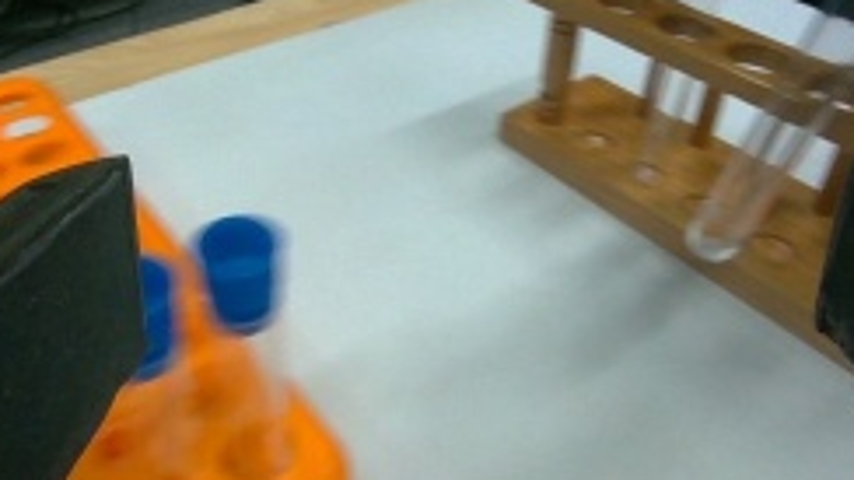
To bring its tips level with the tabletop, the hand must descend 139 millimeters.
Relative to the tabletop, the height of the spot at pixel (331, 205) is 0 millimeters.
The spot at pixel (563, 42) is 58 millimeters above the tabletop.
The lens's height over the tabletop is 212 millimeters.
